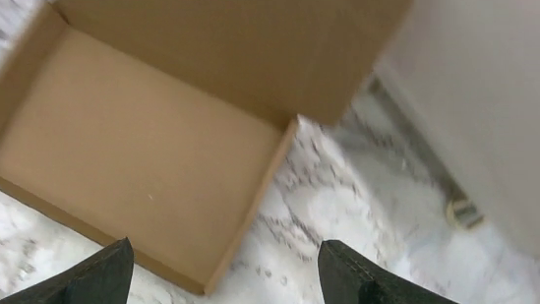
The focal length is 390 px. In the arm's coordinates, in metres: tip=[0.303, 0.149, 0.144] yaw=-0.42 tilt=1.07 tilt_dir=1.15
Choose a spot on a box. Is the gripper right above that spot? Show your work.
Box: at (137, 114)
Going straight down, the gripper lands at: (227, 258)
Error right in the picture ≈ -0.069 m
Error up in the picture ≈ 0.110 m
Picture right, in the arm's axes = (cos(yaw), sin(yaw)) = (cos(-0.42), sin(-0.42)) = (0.913, -0.408)
Picture up, in the arm's axes = (-sin(yaw), cos(yaw)) = (0.408, 0.913)
Move = error right · picture right + error up · picture up = -0.069 · (0.913, -0.408) + 0.110 · (0.408, 0.913) = (-0.018, 0.129) m
Target = tip + move = (0.303, 0.149) + (-0.018, 0.129) = (0.285, 0.278) m
Distance to move = √((-0.018)² + 0.129²) = 0.130 m
Lined up (within 0.02 m)? 0.130 ≥ 0.02, so no
